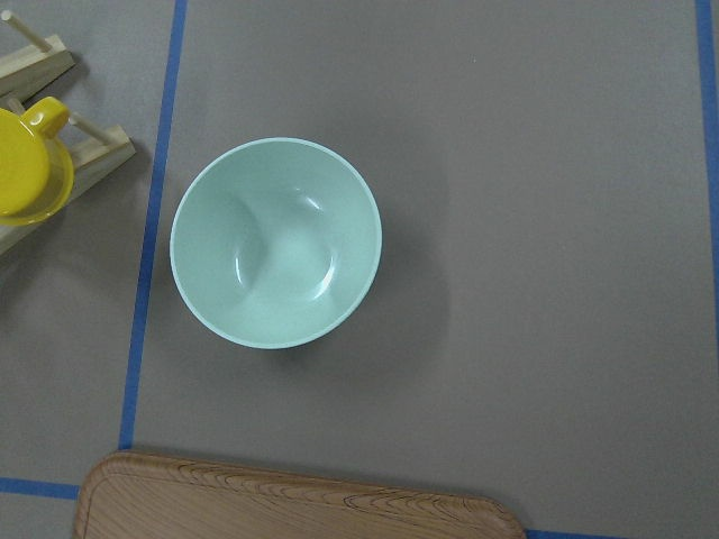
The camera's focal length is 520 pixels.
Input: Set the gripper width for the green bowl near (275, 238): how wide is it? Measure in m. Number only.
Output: 0.134
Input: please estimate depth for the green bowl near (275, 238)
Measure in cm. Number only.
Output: 37.5
